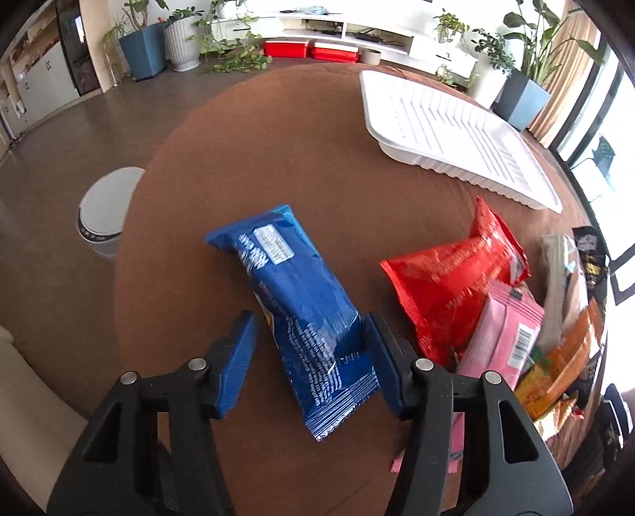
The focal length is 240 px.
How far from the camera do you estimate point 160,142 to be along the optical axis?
101.1 cm

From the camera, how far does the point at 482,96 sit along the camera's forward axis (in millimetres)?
1310

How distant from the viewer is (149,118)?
1141mm

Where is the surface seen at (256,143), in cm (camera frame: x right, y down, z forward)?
(-5.5, -11.3, 22.9)

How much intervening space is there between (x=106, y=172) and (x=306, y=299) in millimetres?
1438

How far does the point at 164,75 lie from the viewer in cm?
151.0

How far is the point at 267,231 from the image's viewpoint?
117 mm

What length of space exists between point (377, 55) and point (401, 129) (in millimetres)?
1855

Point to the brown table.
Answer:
(278, 139)

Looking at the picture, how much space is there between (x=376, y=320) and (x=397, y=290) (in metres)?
0.050

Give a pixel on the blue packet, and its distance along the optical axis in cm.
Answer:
[294,302], 9.7 cm

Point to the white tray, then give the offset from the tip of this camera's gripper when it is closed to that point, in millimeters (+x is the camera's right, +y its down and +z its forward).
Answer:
(457,131), offset (218, -216, 150)

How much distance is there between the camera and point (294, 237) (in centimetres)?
11.7

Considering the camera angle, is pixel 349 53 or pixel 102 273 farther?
pixel 349 53

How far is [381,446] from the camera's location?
0.112 meters

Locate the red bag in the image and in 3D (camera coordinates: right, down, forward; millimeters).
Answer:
(453, 286), at (81, 18, 120)

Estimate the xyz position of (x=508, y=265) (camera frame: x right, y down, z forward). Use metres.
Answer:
(0.132, 0.008, 0.124)

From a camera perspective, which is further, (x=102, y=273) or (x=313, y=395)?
(x=102, y=273)

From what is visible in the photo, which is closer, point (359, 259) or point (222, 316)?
point (222, 316)

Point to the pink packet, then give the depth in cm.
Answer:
(504,337), 8.8 cm

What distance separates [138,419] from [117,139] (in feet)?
5.651

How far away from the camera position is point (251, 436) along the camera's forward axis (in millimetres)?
112
